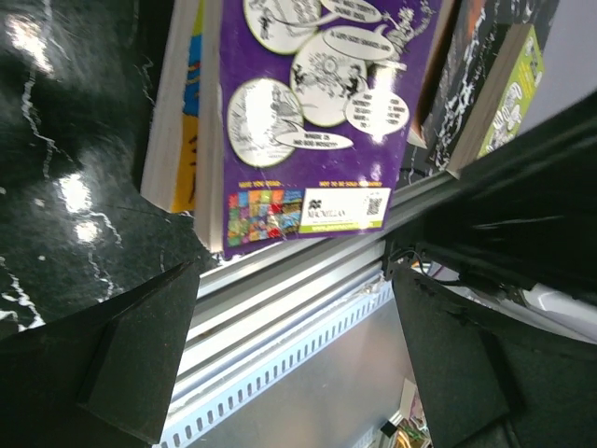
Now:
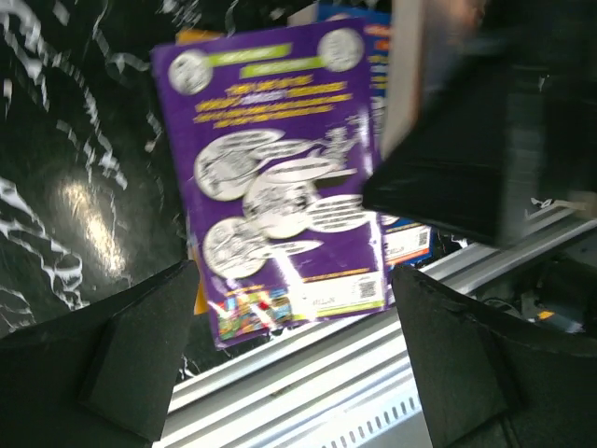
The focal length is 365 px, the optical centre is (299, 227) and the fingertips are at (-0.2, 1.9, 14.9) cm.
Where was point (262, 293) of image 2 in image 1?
[277, 192]
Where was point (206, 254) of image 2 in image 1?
[229, 121]
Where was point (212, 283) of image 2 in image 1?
[227, 165]
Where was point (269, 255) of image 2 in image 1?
[299, 143]
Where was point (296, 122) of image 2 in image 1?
out of view
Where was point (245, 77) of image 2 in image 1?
out of view
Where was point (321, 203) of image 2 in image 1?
[367, 94]
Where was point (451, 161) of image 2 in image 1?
out of view
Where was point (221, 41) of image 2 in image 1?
out of view
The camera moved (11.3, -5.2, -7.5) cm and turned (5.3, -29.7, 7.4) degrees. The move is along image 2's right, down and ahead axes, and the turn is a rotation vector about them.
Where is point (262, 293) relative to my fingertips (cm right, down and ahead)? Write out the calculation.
Same point in image 1: (277, 192)
Lens distortion: small
Without the rotation = (277, 192) rotated by (-5.3, 29.7, -7.4) degrees = (475, 215)
Parallax in x = 475 - 262 = 213 px
Pixels from centre = 475 - 299 = 176 px
Depth = (focal length × move right - pixels from centre × move ahead) / parallax = (365 × 11.3 - 176 × (-7.5)) / 213 = (4124.5 - (-1320)) / 213 = 5444.5 / 213 = 25.6 cm
Right of the camera = (x - centre x) × depth / focal length = (262 - 299) × 25.6 / 365 = -2.6 cm
Down from the camera = (y - centre y) × depth / focal length = (293 - 227) × 25.6 / 365 = 4.6 cm
From the fingertips = (right, down, depth) - fingertips = (-2.6, 4.6, 25.6) - (-0.2, 1.9, 14.9) = (-2.4, 2.7, 10.7) cm
If I closed now, would that point be between the fingertips? no
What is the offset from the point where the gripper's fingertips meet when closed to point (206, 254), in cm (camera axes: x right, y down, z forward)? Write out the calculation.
Same point in image 1: (229, 121)
Lens distortion: small
Without the rotation = (229, 121) rotated by (-5.3, 29.7, -7.4) degrees = (411, 152)
Parallax in x = 411 - 206 = 205 px
Pixels from centre = 411 - 299 = 112 px
Depth = (focal length × move right - pixels from centre × move ahead) / parallax = (365 × 11.3 - 112 × (-7.5)) / 205 = (4124.5 - (-840)) / 205 = 4964.5 / 205 = 24.2 cm
Right of the camera = (x - centre x) × depth / focal length = (206 - 299) × 24.2 / 365 = -6.2 cm
Down from the camera = (y - centre y) × depth / focal length = (254 - 227) × 24.2 / 365 = 1.8 cm
From the fingertips = (right, down, depth) - fingertips = (-6.2, 1.8, 24.2) - (-0.2, 1.9, 14.9) = (-6.0, -0.1, 9.3) cm
If I closed now, would that point be between the fingertips? no
